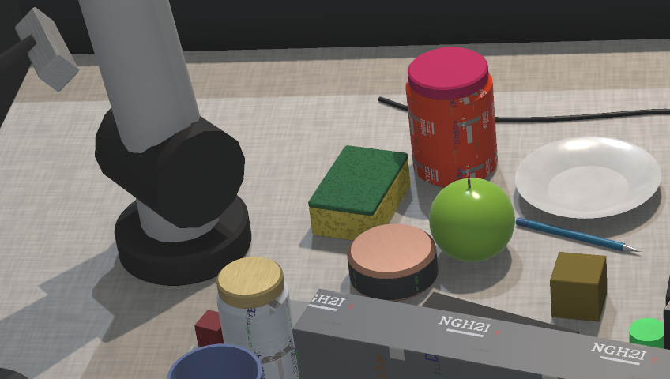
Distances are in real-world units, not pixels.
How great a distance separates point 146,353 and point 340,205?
244 mm

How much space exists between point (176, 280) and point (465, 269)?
0.279m

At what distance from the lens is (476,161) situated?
192.2 centimetres

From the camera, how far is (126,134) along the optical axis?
1.793 meters

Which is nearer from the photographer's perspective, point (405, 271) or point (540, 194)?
point (405, 271)

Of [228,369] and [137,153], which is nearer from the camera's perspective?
[228,369]

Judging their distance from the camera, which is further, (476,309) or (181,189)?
(181,189)

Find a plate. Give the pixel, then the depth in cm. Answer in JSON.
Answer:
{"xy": [588, 177], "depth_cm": 192.6}

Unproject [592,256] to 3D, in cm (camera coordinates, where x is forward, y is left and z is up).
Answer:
(175.2, -23.6, -6.1)

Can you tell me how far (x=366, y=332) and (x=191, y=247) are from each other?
0.415 meters

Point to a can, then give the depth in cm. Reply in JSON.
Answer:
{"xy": [393, 262], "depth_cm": 179.0}

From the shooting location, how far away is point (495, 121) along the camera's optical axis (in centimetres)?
203.3

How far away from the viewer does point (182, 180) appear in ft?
5.879

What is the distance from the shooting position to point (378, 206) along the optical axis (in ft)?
6.137

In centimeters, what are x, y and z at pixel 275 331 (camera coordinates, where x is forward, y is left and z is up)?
(163.4, 5.1, -12.1)

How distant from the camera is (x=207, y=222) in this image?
183.3 cm

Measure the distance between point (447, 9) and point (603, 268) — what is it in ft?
1.718

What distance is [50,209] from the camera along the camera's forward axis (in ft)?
6.512

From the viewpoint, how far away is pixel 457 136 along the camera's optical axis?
190.0 cm
